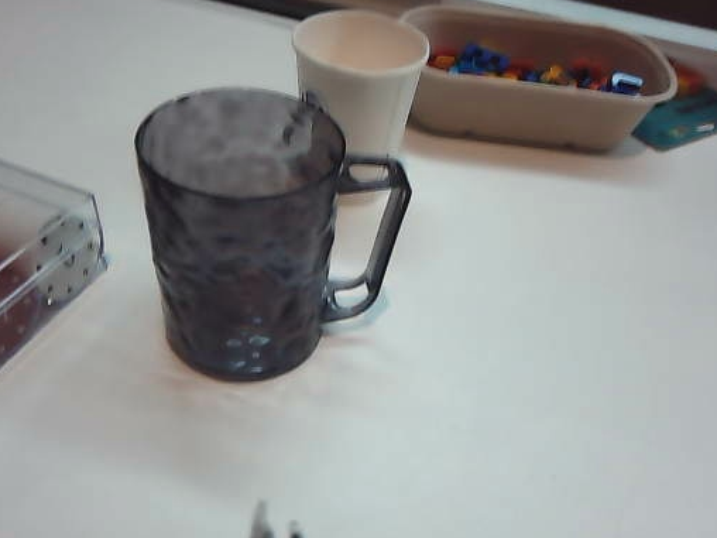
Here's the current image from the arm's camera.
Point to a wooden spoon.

no wooden spoon in this image

does the camera sit more than 40 centimetres from the mug at pixel column 249, row 237
(Y/N)

N

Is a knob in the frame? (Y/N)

N

